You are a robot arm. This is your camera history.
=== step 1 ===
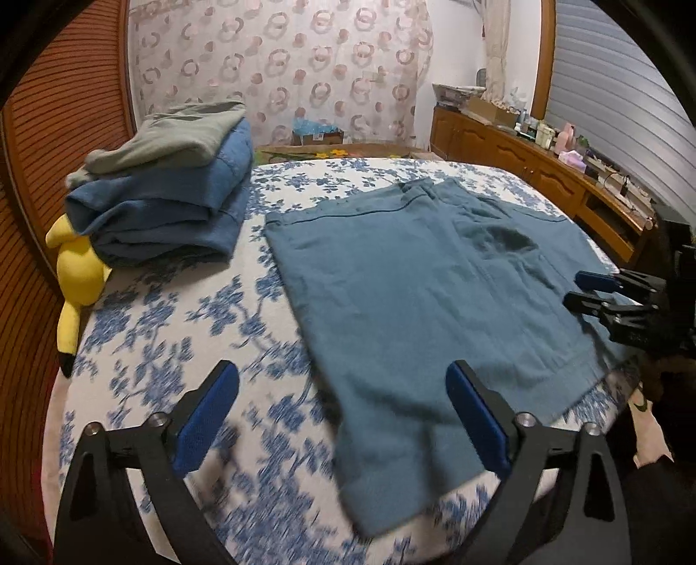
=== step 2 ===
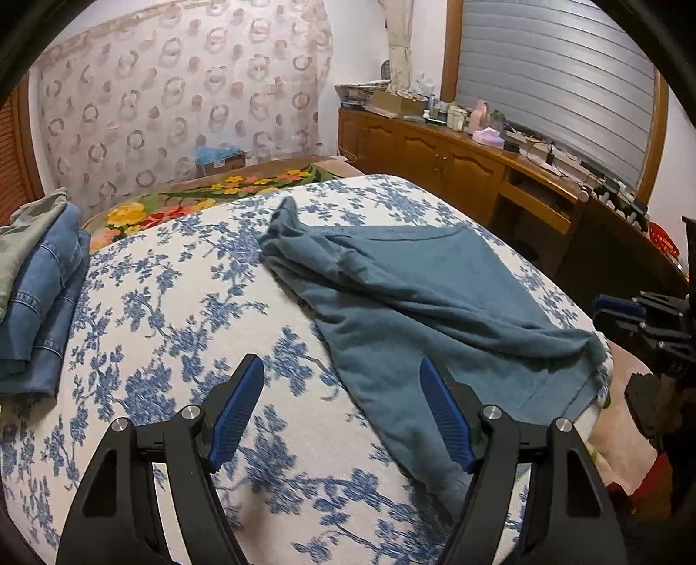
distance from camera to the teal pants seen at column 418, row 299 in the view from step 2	18.1 cm.
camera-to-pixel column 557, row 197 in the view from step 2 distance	88.4 cm.
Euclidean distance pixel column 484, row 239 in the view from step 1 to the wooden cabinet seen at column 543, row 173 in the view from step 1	138.9 cm.
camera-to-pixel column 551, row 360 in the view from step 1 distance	15.3 cm.
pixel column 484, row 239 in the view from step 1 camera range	23.9 cm.
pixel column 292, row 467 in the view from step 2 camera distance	12.8 cm.
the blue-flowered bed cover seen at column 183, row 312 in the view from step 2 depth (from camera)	20.5 cm.
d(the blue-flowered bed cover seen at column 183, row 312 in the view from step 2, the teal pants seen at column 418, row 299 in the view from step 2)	19.1 cm.
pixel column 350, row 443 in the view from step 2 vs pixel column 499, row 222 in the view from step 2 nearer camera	Pixel column 350, row 443 in the view from step 2.
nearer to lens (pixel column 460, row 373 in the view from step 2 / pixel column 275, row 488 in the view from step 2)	Pixel column 275, row 488 in the view from step 2.
